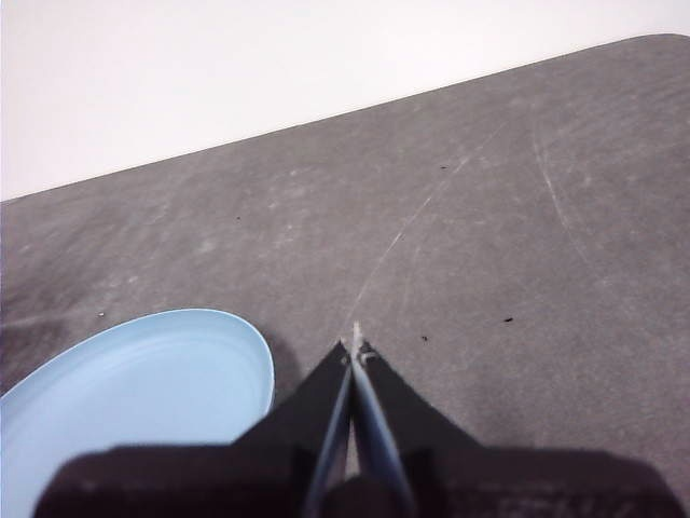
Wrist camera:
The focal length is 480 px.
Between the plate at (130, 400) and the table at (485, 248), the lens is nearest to the plate.
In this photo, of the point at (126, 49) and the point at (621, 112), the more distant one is the point at (126, 49).
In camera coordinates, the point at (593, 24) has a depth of 69.9 centimeters.
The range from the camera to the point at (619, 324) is 27.7 centimeters.
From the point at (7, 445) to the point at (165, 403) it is 10.0 centimeters.
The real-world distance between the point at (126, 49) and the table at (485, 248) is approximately 61.5 centimeters.
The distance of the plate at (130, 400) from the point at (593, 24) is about 75.2 centimeters.
